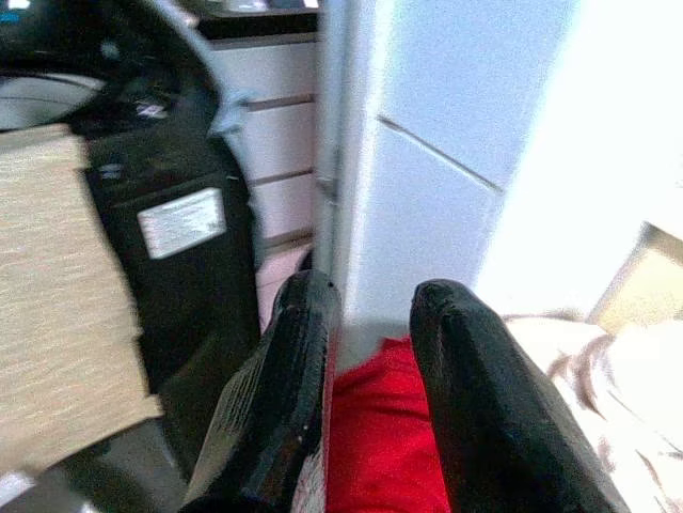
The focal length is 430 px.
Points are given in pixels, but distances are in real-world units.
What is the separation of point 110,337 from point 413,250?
0.905 feet

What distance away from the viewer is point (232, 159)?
383 mm

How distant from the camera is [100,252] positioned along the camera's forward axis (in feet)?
1.109

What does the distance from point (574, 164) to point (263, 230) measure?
1.016 ft

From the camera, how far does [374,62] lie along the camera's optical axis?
29.0cm

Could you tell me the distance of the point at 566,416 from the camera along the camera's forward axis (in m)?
0.061

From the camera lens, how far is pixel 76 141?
0.303 m

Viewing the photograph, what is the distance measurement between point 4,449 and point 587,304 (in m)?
0.546

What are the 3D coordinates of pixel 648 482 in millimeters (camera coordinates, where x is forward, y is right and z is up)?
(258, 184, -139)

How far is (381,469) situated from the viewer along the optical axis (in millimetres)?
214

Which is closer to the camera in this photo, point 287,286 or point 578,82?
point 287,286

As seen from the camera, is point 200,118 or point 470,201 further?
point 200,118

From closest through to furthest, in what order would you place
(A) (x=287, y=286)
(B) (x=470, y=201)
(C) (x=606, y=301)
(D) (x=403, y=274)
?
(A) (x=287, y=286)
(B) (x=470, y=201)
(D) (x=403, y=274)
(C) (x=606, y=301)

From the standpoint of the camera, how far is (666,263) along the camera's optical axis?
15.37 inches

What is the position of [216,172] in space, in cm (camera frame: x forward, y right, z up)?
(37.6, -11.0, 6.8)

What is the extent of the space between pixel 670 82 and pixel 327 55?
0.726 feet

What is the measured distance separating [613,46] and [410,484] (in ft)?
0.754

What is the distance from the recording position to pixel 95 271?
342mm

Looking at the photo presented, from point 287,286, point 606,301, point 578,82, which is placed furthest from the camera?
point 606,301

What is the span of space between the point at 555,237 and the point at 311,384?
0.279 metres

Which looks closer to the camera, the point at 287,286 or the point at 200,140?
the point at 287,286

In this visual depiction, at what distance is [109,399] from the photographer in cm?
41.1

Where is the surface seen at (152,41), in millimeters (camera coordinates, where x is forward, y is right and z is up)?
(410, -181, 200)
